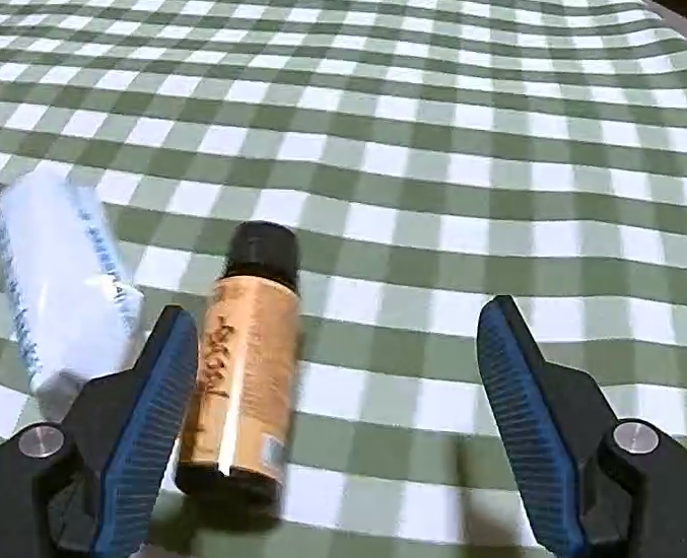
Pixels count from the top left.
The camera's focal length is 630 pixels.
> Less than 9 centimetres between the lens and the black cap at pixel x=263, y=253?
No
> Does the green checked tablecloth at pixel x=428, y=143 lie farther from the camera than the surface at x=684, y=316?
Yes
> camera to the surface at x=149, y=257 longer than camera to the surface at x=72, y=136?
No
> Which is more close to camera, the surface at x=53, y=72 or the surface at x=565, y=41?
The surface at x=53, y=72
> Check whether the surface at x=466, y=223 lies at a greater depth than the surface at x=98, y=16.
No
